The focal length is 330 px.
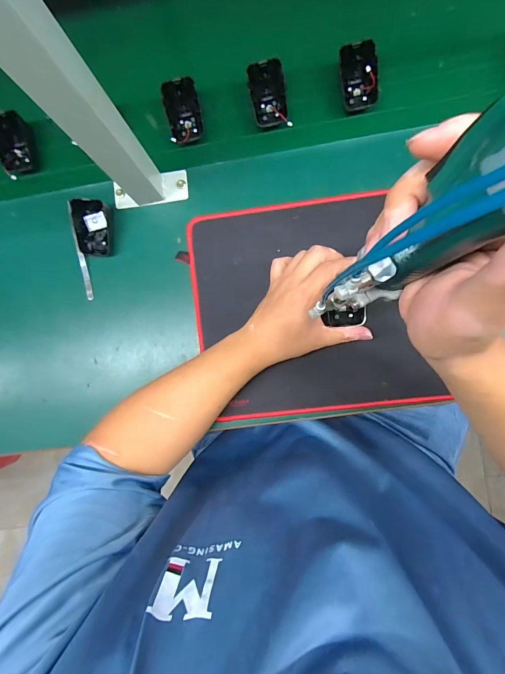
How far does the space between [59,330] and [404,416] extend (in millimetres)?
525

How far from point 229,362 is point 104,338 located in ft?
0.617

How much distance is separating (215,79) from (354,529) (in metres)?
1.091

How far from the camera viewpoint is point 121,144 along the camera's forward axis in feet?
1.061

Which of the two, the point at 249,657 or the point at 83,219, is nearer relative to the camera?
the point at 249,657

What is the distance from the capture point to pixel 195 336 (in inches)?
17.19

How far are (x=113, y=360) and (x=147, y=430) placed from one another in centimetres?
13.3

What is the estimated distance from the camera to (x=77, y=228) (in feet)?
1.411

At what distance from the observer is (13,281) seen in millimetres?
465

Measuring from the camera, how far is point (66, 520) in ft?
0.967

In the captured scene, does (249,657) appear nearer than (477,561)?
Yes

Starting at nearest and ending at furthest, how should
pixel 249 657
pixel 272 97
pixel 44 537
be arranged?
pixel 249 657
pixel 44 537
pixel 272 97

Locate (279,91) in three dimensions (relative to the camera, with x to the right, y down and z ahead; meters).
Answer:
(0.033, -0.306, 0.416)

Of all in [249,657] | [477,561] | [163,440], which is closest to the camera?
[249,657]

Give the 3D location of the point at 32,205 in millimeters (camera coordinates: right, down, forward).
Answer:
(-296, -177, 449)

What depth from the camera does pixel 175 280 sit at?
0.437 meters

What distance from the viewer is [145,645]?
199 mm

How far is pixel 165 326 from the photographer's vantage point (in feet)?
1.448

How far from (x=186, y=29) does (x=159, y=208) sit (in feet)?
2.173

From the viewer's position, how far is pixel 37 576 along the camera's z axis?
0.244 m

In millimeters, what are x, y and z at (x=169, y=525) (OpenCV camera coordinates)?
(-75, 172, 305)

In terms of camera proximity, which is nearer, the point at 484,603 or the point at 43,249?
the point at 484,603

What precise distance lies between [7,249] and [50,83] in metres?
0.294
